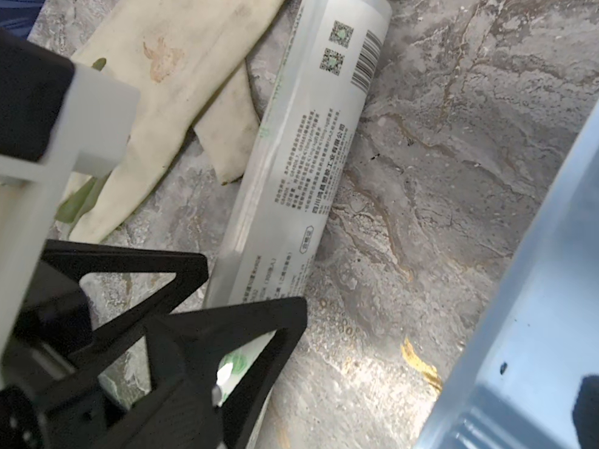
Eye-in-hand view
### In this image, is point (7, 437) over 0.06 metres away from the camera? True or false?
true

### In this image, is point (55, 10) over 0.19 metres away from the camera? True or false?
true

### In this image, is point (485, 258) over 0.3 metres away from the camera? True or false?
false

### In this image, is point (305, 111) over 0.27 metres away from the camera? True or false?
false

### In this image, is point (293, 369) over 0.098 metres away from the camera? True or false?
true

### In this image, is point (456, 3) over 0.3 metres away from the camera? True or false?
false

